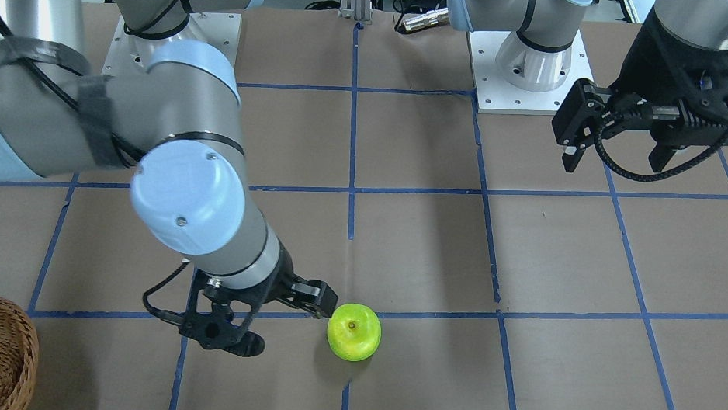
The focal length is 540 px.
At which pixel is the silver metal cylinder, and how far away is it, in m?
(430, 18), 1.179 m
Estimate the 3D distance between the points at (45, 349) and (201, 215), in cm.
58.9
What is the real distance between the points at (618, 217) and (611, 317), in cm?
19.8
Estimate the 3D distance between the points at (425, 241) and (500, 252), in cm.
12.9
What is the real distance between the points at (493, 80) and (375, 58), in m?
0.25
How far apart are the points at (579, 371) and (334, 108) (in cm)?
65.0
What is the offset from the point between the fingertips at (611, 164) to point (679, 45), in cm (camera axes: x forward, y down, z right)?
-15.9, -6.6, -1.5
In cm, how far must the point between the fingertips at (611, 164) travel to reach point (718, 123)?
18.0
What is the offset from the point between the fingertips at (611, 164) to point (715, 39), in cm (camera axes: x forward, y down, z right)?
-17.2, -6.5, 0.4
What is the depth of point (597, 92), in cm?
46.1
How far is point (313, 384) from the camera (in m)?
0.80
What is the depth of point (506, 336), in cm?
84.7
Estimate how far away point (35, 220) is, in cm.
90.9
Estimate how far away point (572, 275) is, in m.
0.91
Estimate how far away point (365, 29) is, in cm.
117.0
